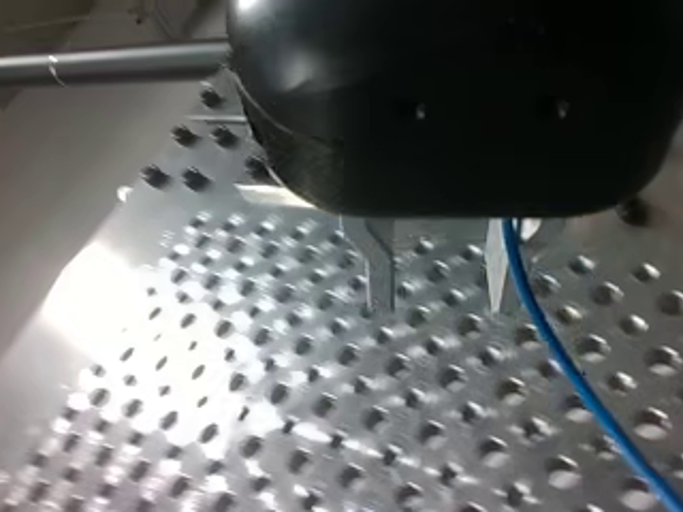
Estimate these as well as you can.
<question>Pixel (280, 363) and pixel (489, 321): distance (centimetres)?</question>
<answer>~7.9 cm</answer>
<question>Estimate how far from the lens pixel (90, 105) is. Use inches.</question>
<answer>~85.7 in</answer>
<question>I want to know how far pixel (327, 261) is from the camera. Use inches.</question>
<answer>~10.4 in</answer>
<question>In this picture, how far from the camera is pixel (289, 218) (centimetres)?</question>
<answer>~29.1 cm</answer>
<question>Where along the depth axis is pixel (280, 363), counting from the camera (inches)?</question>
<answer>~9.5 in</answer>
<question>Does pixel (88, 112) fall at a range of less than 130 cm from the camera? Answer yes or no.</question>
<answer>no</answer>
